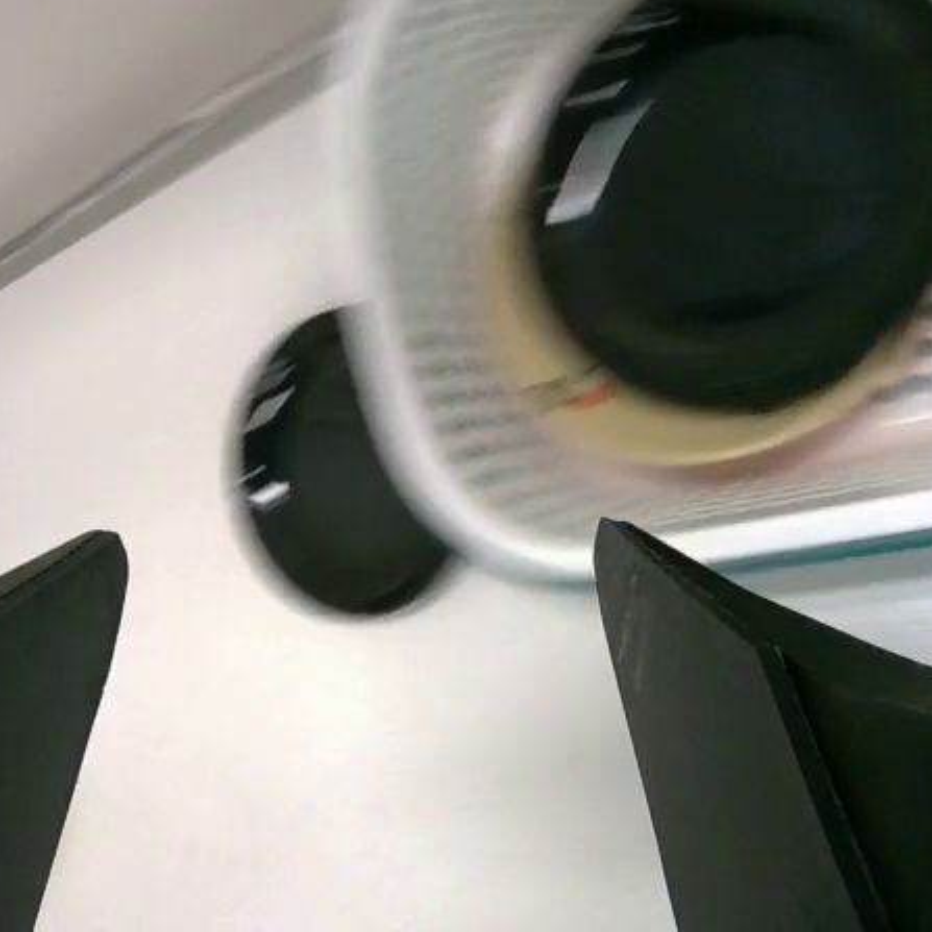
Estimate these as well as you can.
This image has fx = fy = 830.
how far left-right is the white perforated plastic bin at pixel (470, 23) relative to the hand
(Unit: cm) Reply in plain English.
For the fingers to line up with the white perforated plastic bin at pixel (470, 23), the hand should shift 3.8 cm to the right.
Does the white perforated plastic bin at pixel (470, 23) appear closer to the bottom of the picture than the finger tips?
No.
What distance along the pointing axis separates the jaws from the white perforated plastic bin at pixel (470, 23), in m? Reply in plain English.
The axial distance from the jaws to the white perforated plastic bin at pixel (470, 23) is 0.245 m.
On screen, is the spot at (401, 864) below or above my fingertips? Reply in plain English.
In the picture, the spot at (401, 864) is below the fingertips.
